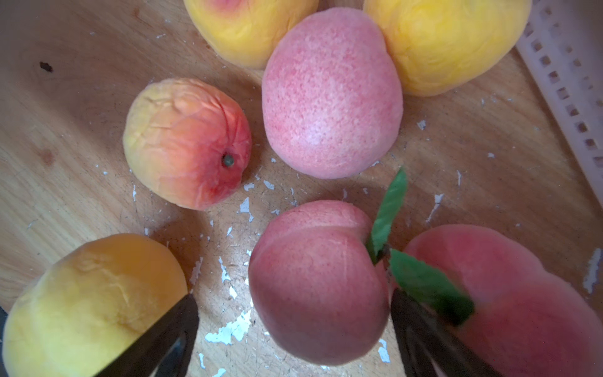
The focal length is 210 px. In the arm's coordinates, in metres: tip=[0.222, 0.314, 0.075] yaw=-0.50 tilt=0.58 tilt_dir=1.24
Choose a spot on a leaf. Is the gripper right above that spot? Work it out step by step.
Leaf: at (424, 281)
Where the gripper would land: (296, 305)
Error right in the picture ~ 0.053 m
Error up in the picture ~ 0.012 m
Picture right, in the arm's axes = (cos(yaw), sin(yaw)) = (cos(-0.50), sin(-0.50)) = (0.878, -0.479)
Picture up, in the arm's axes = (-sin(yaw), cos(yaw)) = (0.479, 0.878)
Move = error right * picture right + error up * picture up = 0.053 * (0.878, -0.479) + 0.012 * (0.479, 0.878) = (0.052, -0.015) m
New position = tip + move = (0.222, 0.314) + (0.052, -0.015) = (0.274, 0.299) m
Length of the move = sqrt(0.052**2 + (-0.015)**2) = 0.054 m
Lined up (within 0.02 m)? 0.054 >= 0.02, so no
